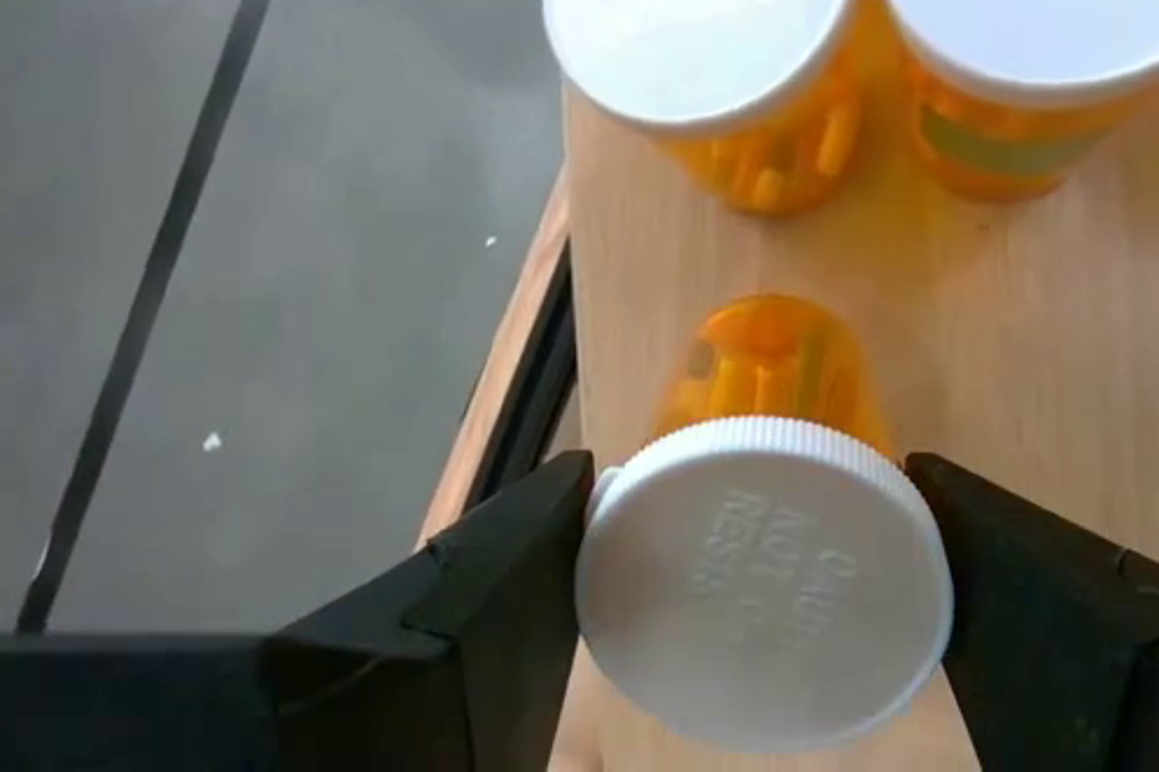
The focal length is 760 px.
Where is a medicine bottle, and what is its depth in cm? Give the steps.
Position in the image: (763, 563)
Opposite edges: (576, 615), (901, 474)
Size in the image = sqrt((901 - 576)^2 + (615 - 474)^2) = 354 px
Actual size: about 4.1 cm
Distance = focal length * actual size / size in the image = 760 * 4.1 / 354 = 8.8 cm
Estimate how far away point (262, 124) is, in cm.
132.3
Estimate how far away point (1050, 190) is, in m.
0.14
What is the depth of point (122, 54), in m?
1.40
